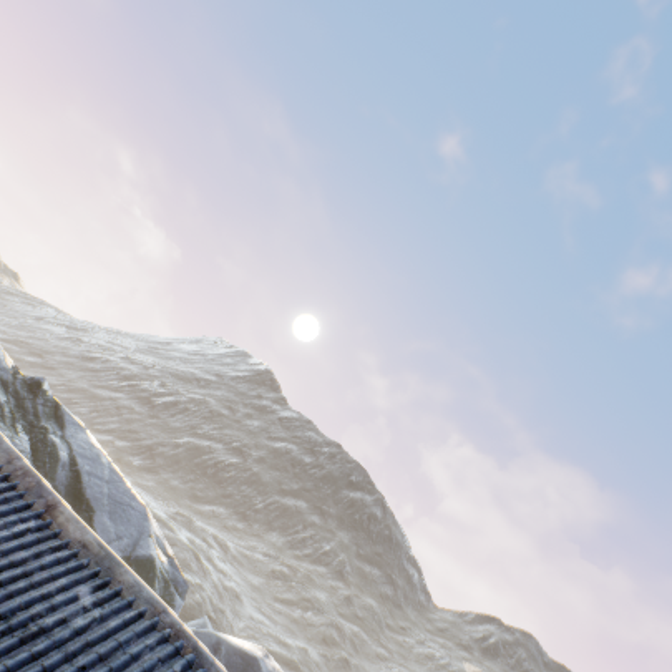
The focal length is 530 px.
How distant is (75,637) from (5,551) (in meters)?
1.33

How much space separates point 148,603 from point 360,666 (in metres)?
65.9

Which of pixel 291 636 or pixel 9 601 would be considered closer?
pixel 9 601

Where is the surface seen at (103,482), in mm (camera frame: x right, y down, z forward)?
(-9649, 6238, 21953)

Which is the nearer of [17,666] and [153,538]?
[17,666]

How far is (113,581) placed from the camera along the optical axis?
548cm

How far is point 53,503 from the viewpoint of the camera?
6.19 m

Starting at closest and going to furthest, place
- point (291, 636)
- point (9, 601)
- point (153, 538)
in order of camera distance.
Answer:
point (9, 601), point (153, 538), point (291, 636)

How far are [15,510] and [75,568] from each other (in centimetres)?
112

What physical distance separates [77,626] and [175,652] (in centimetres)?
95

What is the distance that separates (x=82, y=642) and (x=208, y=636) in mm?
23074

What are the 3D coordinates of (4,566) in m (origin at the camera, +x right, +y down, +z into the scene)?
(-3.36, 2.37, 5.27)

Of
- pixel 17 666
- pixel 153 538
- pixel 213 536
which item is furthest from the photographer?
pixel 213 536

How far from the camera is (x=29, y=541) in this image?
5647mm

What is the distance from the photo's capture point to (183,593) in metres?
23.8

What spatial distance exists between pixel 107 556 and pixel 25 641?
1169 mm

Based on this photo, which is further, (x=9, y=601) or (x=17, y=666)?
(x=9, y=601)

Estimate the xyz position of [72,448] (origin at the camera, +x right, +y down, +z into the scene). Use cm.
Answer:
(-1073, 477, 2176)

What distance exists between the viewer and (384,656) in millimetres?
67275

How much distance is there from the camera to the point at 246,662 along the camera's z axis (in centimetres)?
2333

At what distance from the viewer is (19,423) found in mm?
20593

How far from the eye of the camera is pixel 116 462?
77229mm

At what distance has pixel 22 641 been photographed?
4.59m
